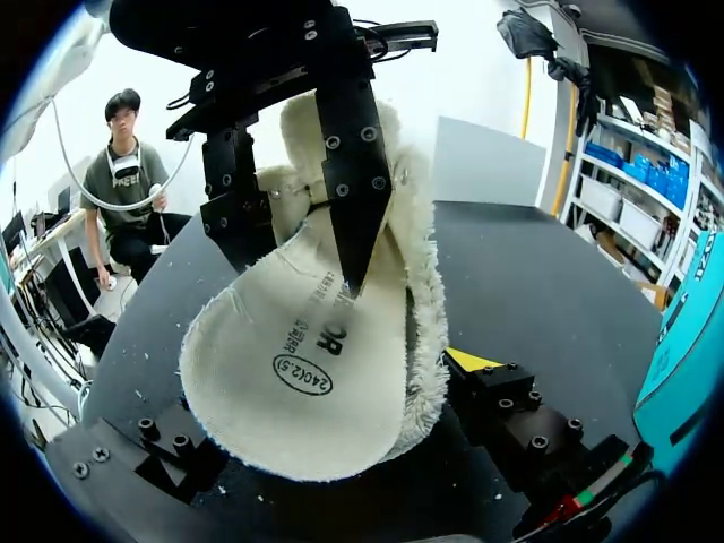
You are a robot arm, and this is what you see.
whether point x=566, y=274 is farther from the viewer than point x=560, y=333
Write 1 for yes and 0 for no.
1
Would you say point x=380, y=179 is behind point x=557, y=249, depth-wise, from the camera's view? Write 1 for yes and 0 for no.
0
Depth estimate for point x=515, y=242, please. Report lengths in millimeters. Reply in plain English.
Around 264 mm.
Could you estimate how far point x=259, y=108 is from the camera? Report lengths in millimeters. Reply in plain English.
The camera is 85 mm from point x=259, y=108.
